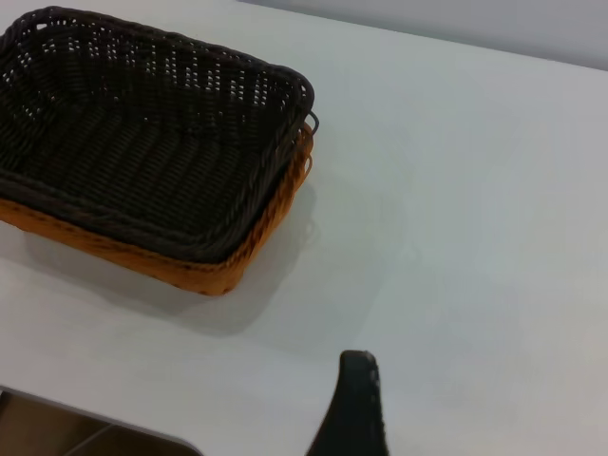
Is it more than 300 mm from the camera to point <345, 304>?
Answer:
Yes
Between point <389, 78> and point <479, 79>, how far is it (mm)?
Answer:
109 mm
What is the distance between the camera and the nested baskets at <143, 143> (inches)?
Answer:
24.8 in
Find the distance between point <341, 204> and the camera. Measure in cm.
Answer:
60.0 cm
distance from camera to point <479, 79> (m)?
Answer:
0.707 m
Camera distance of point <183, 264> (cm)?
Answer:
47.3 cm
